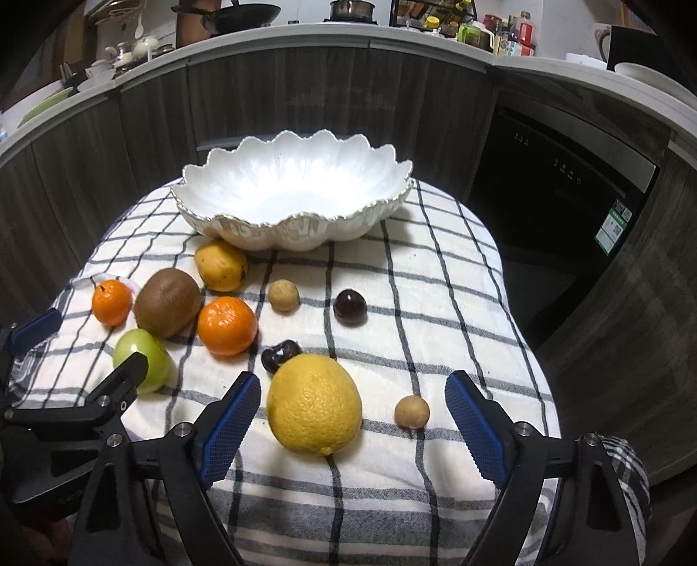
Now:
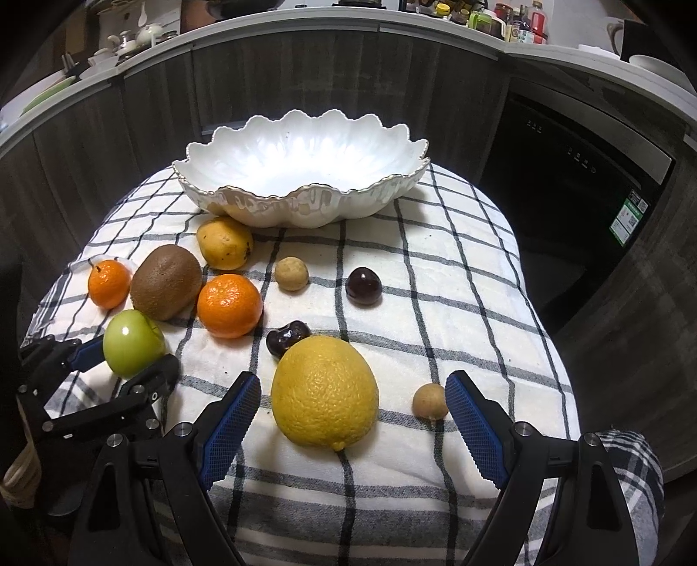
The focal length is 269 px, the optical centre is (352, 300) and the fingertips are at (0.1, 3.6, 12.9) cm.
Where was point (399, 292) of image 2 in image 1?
[383, 311]
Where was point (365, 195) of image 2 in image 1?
[350, 221]
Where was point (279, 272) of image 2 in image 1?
[272, 294]
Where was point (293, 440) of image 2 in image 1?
[286, 446]
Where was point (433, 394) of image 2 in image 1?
[413, 405]
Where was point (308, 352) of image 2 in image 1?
[299, 368]
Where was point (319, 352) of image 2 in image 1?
[308, 369]
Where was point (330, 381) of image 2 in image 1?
[318, 394]
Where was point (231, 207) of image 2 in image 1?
[225, 232]
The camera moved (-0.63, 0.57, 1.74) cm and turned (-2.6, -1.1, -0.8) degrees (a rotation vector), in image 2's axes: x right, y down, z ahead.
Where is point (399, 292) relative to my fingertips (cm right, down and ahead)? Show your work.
Same point in image 1: (383, 311)
Lens distortion: small
Corrected for the turn = (383, 311) rotated by (2.6, 1.1, 0.8) degrees = (388, 299)
Parallax in x = 388 - 399 = -11 px
Pixels from centre = 388 - 352 = 36 px
Depth = (focal length * move right - pixels from centre * move ahead) / parallax = (269 * (-0.63) - 36 * 1.74) / (-11) = (-169.47 - 62.64) / (-11) = -232.11 / (-11) = 21.1 cm
Right of the camera = (x - centre x) * depth / focal length = (399 - 352) * 21.1 / 269 = 3.7 cm
Down from the camera = (y - centre y) * depth / focal length = (292 - 300) * 21.1 / 269 = -0.6 cm
From the fingertips = (right, down, depth) - fingertips = (3.7, -0.6, 21.1) - (0.1, 3.6, 12.9) = (3.6, -4.2, 8.2) cm
Would the fingertips close on that exact spot? no
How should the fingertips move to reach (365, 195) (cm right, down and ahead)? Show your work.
Same point in image 1: (350, 221)
Lens distortion: too large to triangulate
Depth by eye: about 19.9 cm
Right of the camera: about 1.0 cm
Down from the camera: about -8.2 cm
From the fingertips = (right, down, depth) - fingertips = (1.0, -8.2, 19.9) - (0.1, 3.6, 12.9) = (0.9, -11.8, 7.0) cm
Would the fingertips close on that exact spot? no
